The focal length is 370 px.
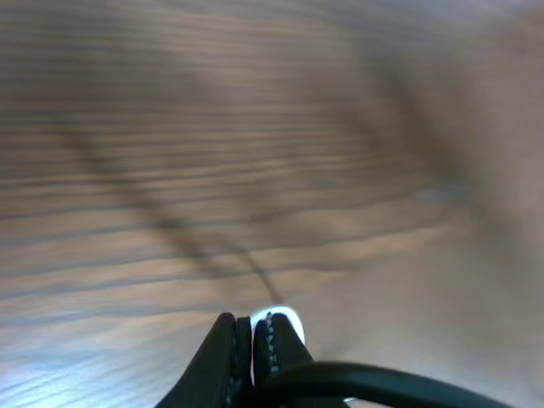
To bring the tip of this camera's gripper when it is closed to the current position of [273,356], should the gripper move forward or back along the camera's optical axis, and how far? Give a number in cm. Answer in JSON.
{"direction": "back", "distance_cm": 2.0}

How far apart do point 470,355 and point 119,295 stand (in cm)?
32.9

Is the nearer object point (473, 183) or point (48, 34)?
point (48, 34)

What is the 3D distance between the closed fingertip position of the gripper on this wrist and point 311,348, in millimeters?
174

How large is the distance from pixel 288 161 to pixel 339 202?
2.10 inches

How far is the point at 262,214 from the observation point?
0.791 ft

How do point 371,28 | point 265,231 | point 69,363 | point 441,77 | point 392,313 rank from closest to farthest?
point 69,363 < point 265,231 < point 392,313 < point 371,28 < point 441,77

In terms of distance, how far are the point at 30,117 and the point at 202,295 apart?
0.425 feet

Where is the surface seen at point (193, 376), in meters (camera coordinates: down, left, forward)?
(0.030, 0.014, 0.063)

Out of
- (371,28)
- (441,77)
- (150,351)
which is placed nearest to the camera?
(150,351)

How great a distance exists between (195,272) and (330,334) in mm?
113

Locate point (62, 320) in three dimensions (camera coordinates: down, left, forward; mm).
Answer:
(56, 102, 173)

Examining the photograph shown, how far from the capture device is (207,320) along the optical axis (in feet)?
0.70

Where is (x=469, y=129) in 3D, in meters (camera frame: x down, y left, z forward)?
(-0.077, -0.205, 0.392)

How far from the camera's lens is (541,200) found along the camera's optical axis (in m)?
0.47

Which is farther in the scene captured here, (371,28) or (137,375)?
(371,28)

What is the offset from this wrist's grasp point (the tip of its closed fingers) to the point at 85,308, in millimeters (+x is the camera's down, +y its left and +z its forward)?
(19, 87, 83)

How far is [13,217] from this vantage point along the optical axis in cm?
16.5

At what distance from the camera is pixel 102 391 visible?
0.18m

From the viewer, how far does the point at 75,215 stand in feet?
0.59

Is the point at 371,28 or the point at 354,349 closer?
the point at 354,349

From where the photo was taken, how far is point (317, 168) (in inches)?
10.71

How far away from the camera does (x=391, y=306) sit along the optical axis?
0.986 ft

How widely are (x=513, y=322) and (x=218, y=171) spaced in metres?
0.37

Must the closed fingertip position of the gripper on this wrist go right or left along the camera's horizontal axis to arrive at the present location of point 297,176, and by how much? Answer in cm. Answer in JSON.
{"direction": "right", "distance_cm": 2.3}

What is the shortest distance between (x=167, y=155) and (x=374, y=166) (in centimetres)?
17.3

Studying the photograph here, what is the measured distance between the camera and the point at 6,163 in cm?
16.6
